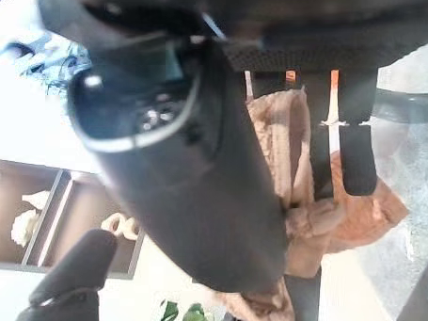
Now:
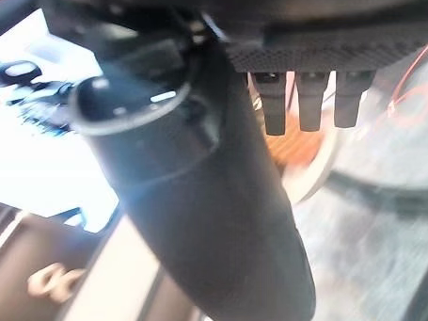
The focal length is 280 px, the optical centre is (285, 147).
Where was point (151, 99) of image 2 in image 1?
moved
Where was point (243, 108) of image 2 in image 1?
on the gripper
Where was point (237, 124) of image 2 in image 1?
on the gripper
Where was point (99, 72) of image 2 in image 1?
on the gripper
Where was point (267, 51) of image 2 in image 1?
on the gripper
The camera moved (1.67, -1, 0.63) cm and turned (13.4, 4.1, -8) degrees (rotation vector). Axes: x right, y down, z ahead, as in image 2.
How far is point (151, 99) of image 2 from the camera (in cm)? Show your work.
Match in image 1: it moved, so can't triangulate
Depth ≈ 5.1 cm
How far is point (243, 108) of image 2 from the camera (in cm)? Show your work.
Match in image 1: it moves with the camera, so can't triangulate
Depth ≈ 6.2 cm
